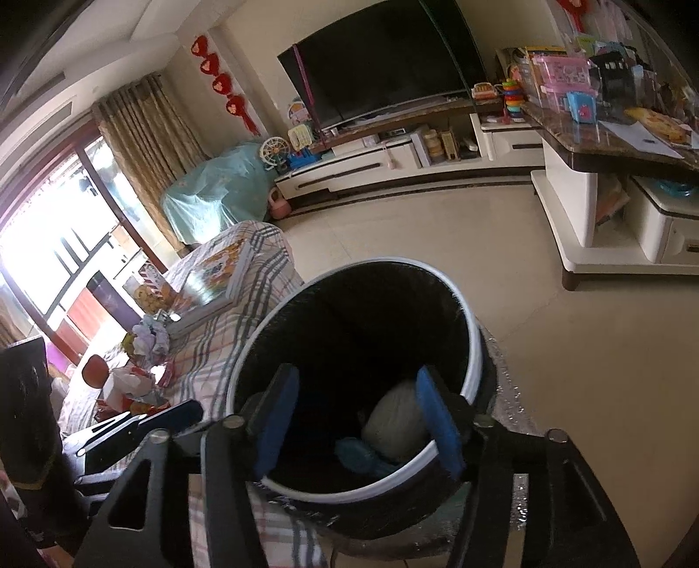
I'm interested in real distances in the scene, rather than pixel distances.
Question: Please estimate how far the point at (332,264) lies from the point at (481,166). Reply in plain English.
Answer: The point at (332,264) and the point at (481,166) sit about 97.3 centimeters from each other.

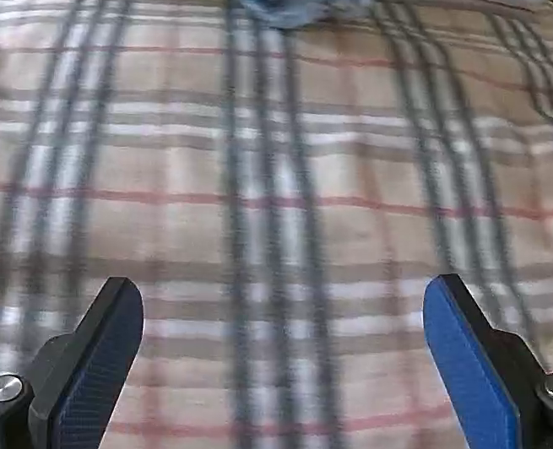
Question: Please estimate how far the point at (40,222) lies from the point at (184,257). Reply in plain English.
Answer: The point at (40,222) and the point at (184,257) sit about 5.1 centimeters from each other.

